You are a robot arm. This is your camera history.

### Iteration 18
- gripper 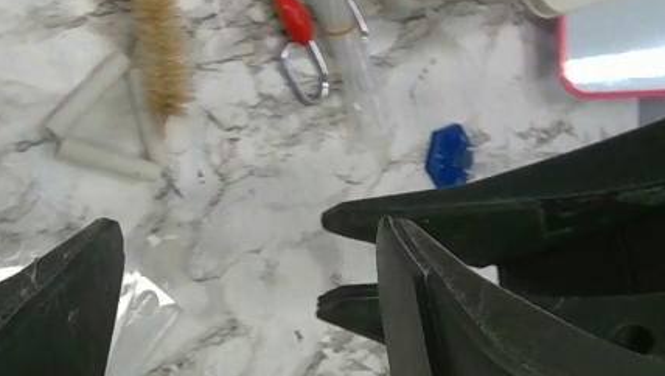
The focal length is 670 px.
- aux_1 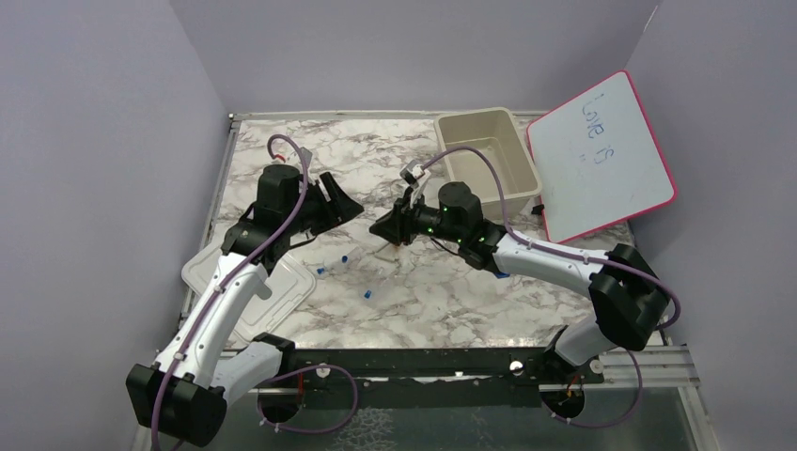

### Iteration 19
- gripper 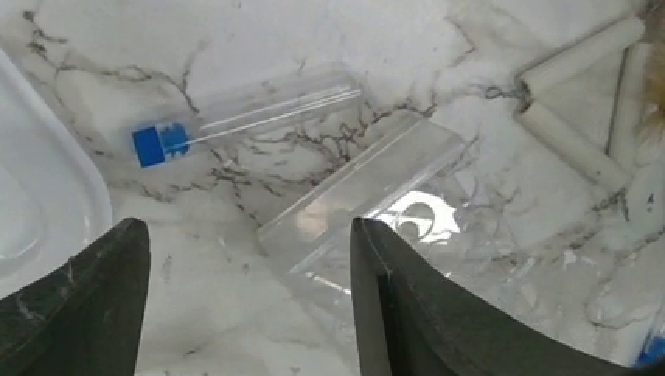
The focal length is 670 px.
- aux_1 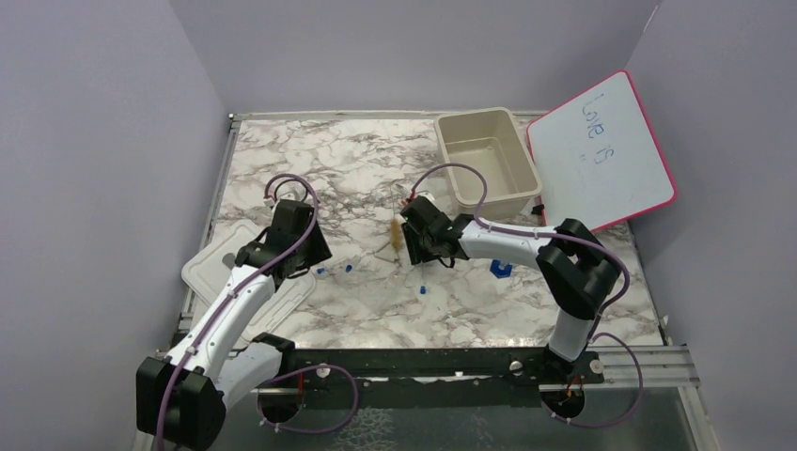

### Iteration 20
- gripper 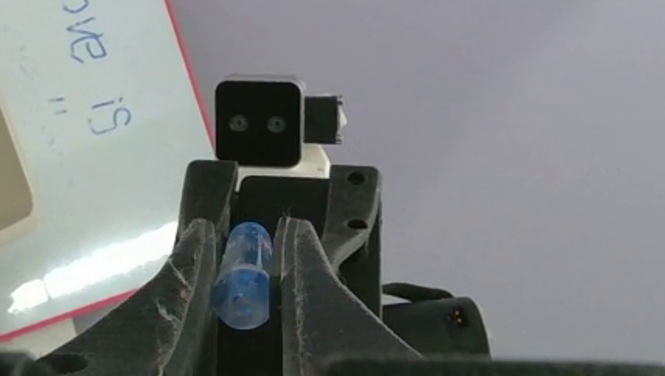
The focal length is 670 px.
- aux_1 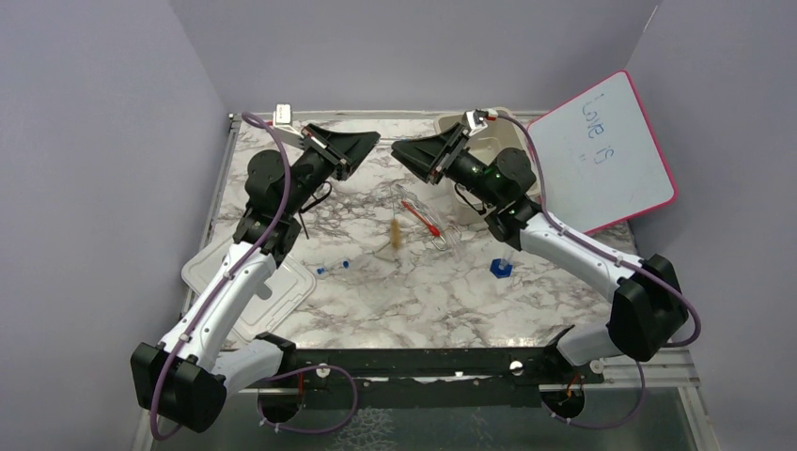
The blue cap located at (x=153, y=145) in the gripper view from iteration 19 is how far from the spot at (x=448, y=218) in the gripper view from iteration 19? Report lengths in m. 0.124m
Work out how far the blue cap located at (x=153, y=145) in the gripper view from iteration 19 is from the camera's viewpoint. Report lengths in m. 0.215m
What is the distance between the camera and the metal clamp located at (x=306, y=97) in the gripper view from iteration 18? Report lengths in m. 0.436m
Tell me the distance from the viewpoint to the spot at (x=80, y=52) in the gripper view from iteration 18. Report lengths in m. 0.330m
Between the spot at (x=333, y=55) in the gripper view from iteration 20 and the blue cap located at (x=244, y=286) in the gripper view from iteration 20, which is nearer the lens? The blue cap located at (x=244, y=286) in the gripper view from iteration 20
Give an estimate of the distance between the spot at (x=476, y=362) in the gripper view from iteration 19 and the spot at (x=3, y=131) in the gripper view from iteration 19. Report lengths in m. 0.172m
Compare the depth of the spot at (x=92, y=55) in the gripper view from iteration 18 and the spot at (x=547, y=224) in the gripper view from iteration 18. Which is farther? The spot at (x=92, y=55) in the gripper view from iteration 18
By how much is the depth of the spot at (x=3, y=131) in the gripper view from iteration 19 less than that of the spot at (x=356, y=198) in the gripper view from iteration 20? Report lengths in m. 0.074m
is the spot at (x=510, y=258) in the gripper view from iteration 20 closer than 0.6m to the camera No
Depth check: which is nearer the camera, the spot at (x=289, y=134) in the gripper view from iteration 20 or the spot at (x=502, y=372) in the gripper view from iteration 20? The spot at (x=502, y=372) in the gripper view from iteration 20
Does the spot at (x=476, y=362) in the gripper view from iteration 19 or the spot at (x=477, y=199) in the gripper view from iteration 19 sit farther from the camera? The spot at (x=477, y=199) in the gripper view from iteration 19
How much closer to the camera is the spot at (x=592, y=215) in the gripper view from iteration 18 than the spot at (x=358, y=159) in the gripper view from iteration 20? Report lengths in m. 0.647m
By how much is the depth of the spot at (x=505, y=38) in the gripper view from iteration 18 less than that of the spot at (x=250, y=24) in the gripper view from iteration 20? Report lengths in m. 0.252m
